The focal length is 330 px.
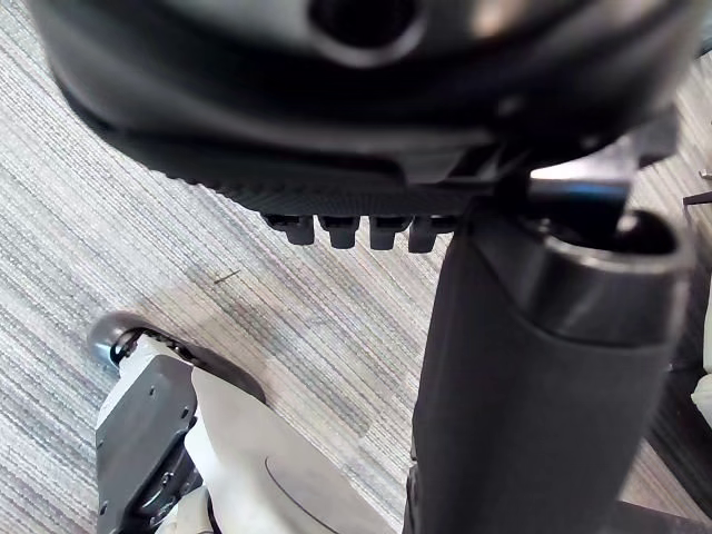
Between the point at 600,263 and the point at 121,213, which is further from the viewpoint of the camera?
the point at 121,213

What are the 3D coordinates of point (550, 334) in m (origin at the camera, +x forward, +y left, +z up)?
(0.048, -0.026, -0.007)

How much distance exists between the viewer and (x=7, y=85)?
37.1 centimetres

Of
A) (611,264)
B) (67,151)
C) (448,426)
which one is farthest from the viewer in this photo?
(67,151)

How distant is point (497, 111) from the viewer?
41 millimetres

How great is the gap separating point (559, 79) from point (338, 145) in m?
0.029

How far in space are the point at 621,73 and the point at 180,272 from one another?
1.478ft

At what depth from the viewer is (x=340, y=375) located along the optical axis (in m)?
0.455

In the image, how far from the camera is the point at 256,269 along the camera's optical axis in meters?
0.437

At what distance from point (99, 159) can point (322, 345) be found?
0.352 meters

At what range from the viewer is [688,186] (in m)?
0.850

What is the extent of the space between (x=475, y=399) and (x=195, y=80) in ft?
0.217

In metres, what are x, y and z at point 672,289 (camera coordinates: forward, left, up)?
(0.042, -0.038, -0.001)

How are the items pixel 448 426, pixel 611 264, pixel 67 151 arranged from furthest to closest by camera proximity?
pixel 67 151
pixel 448 426
pixel 611 264

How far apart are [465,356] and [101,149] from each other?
0.510m

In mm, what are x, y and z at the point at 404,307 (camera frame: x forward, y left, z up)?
(505, -54, -37)

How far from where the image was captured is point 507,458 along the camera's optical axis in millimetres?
60

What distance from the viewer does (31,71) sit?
0.382m

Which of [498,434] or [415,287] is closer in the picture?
[498,434]

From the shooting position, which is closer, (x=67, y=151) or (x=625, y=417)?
(x=625, y=417)

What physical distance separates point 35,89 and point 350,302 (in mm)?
457

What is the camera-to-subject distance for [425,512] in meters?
0.075

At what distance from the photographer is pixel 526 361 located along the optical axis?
52mm
